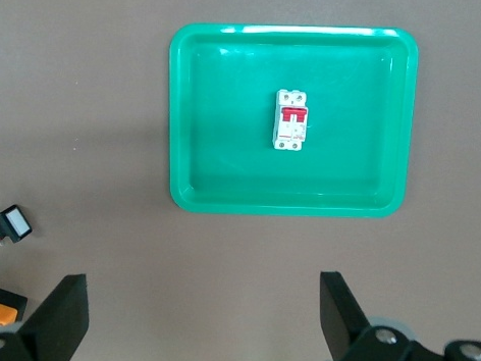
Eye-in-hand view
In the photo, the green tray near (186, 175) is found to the left of the gripper.
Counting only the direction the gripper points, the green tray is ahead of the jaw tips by forty centimetres.
